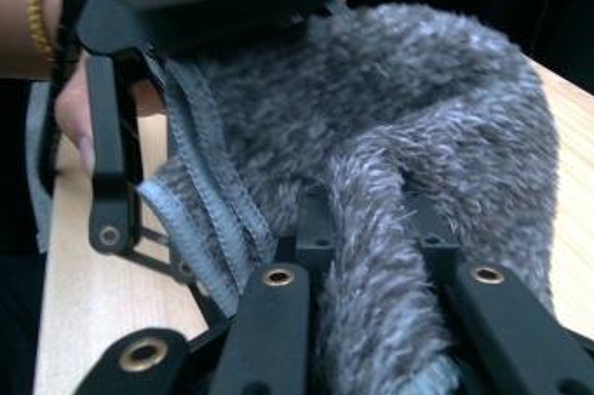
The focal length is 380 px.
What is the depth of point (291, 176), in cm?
9.3
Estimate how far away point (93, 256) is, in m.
0.220
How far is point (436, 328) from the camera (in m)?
0.064
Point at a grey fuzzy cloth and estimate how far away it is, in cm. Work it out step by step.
Pixel: (378, 105)
Opposite edges: (145, 200), (554, 200)
Span in pixels = 554 - 145 = 409 px
Actual span ≈ 10.7 cm
Depth = focal length * actual span / span in pixels = 380 * 10.7 / 409 = 9.9 cm
